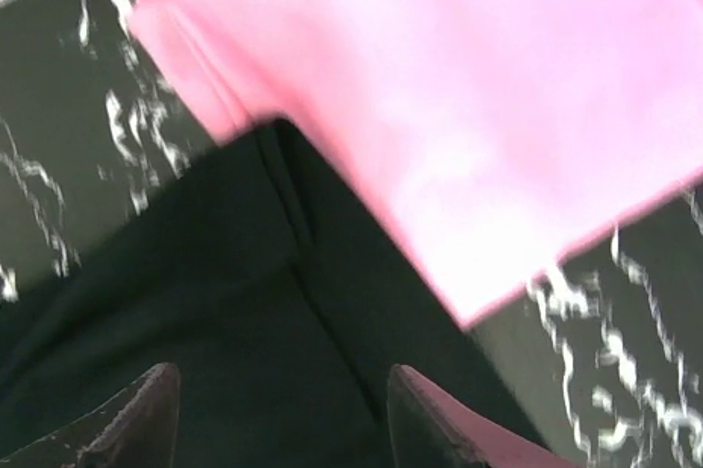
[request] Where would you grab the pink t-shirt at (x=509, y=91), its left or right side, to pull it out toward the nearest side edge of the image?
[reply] Right
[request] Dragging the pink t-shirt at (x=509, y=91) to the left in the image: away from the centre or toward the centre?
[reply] Toward the centre
